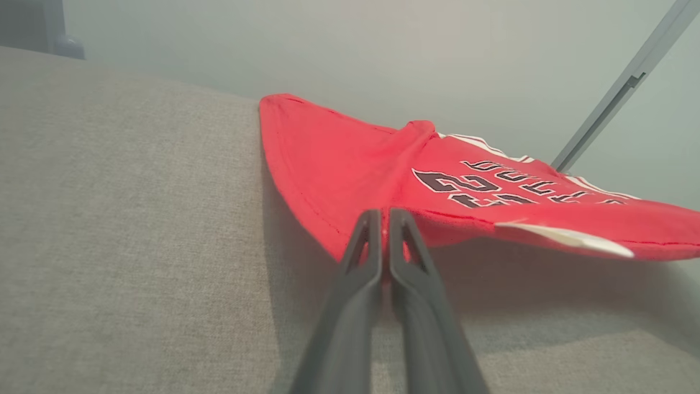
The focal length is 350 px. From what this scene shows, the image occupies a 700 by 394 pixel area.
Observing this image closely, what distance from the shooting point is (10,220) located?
0.18m

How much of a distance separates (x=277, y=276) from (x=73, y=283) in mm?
87

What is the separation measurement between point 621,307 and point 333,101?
0.51 m

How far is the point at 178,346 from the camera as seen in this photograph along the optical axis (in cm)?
15.9

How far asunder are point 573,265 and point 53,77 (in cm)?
43.5

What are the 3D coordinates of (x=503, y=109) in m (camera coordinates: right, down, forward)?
(0.300, -0.170, 0.663)

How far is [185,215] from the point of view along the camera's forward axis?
0.685 ft

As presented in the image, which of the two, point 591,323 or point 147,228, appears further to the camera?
point 591,323

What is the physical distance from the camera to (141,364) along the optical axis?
0.495 feet

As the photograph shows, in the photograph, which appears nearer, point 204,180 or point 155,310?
point 155,310

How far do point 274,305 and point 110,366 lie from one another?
6.7 cm

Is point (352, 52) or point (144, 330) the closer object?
point (144, 330)

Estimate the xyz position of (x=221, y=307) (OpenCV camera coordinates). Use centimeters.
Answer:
(-5.9, 5.1, 17.6)

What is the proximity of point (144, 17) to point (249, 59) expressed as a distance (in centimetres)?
15.2

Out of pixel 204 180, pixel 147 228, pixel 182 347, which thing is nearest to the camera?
pixel 182 347

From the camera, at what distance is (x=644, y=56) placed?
597mm

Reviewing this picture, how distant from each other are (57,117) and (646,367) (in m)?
0.42

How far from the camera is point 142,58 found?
1.844ft

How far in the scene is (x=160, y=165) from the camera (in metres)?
0.23

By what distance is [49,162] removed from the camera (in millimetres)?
212

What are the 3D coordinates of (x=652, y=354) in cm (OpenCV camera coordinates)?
(21.5, 11.4, 23.4)

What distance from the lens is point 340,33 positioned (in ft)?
1.79

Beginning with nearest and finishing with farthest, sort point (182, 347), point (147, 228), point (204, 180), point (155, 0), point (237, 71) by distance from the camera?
point (182, 347) → point (147, 228) → point (204, 180) → point (155, 0) → point (237, 71)
